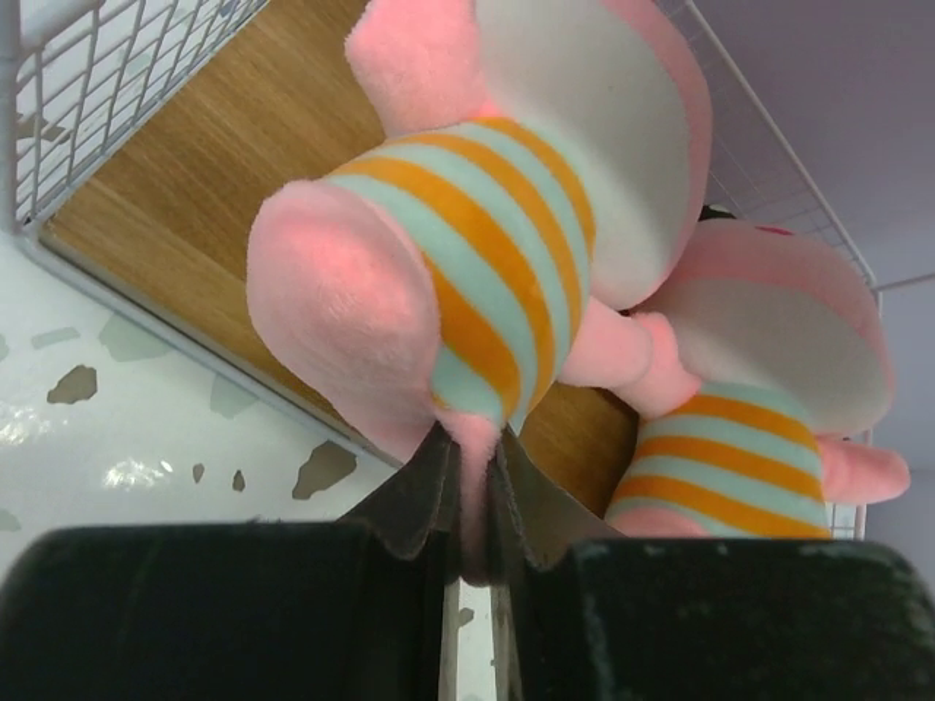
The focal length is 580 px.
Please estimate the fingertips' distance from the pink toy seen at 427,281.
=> 5.0 cm
